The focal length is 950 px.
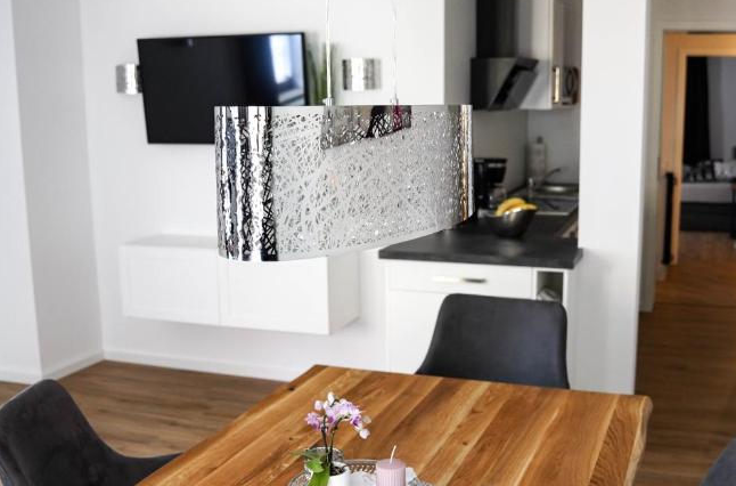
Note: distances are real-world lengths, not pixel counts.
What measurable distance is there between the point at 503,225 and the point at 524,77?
1.67 metres

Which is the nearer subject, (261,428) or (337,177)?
(337,177)

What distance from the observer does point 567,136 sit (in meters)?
7.06

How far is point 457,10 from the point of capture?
501 centimetres

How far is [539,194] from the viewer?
21.5ft

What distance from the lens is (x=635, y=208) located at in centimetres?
413

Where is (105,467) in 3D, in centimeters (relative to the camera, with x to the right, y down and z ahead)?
(-71, 61, 257)

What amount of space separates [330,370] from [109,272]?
3090mm

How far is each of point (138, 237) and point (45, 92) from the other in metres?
0.95

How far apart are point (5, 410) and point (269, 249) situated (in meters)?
1.00

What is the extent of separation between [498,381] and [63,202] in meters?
3.31

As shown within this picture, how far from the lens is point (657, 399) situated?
494 cm

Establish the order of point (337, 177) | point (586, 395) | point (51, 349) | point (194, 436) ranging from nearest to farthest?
1. point (337, 177)
2. point (586, 395)
3. point (194, 436)
4. point (51, 349)

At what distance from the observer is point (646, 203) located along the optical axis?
687 centimetres

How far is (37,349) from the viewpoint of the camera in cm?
543

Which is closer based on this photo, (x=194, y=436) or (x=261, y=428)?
(x=261, y=428)

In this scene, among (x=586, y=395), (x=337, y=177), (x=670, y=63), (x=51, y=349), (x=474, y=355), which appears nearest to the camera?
(x=337, y=177)

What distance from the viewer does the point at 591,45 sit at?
13.5 ft

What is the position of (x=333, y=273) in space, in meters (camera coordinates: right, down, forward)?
(-0.18, 0.16, 4.90)

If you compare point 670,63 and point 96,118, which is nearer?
point 96,118

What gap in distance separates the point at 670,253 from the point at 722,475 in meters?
6.92

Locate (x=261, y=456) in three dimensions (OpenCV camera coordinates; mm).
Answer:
(-265, 533, 2352)

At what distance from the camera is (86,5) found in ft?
18.5
